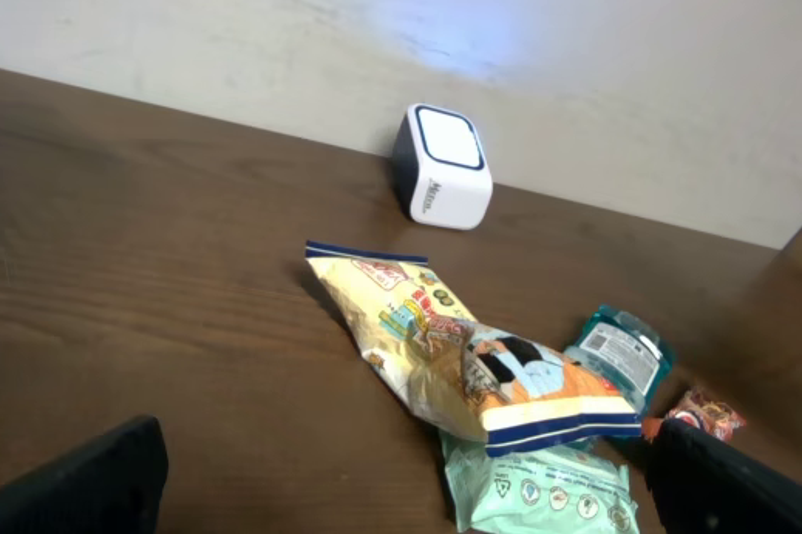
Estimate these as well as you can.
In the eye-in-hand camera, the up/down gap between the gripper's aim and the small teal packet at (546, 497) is 0.15 m down.
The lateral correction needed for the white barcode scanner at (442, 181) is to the right.
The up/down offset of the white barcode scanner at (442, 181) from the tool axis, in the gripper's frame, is 0.07 m down.
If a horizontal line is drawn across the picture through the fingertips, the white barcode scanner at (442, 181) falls above it.
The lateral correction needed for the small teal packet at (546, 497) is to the right.
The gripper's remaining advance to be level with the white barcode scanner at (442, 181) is 0.41 m.
